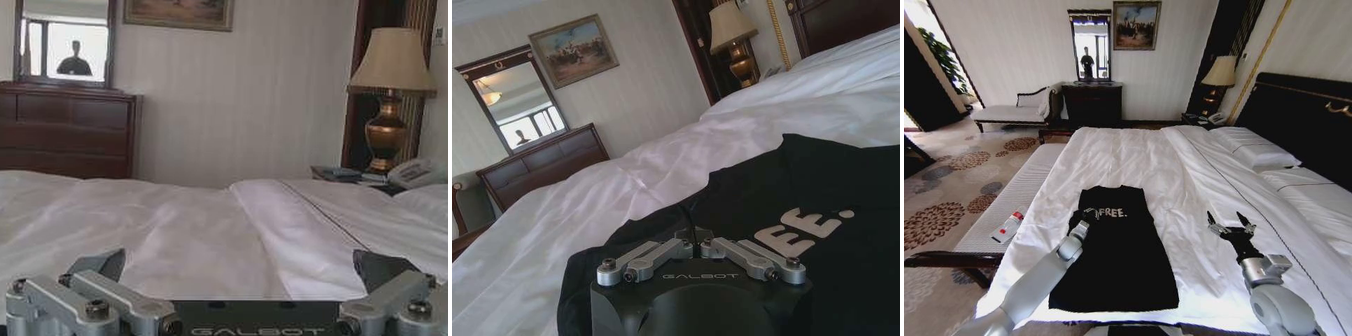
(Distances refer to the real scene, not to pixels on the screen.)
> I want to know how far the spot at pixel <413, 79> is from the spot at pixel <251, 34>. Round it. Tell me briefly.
Looks like 1.6m.
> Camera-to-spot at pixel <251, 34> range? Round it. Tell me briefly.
Depth: 3.6m.
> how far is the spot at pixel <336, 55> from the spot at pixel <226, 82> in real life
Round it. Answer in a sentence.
The distance is about 0.9m.
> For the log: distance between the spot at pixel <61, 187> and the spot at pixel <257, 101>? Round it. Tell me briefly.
Roughly 2.4m.
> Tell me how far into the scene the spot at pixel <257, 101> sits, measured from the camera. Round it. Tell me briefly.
3.7m from the camera.
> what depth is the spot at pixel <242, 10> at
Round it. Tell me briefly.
Estimated at 3.6m.
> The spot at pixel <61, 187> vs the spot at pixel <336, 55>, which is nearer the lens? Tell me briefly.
The spot at pixel <61, 187>, by the look of it.
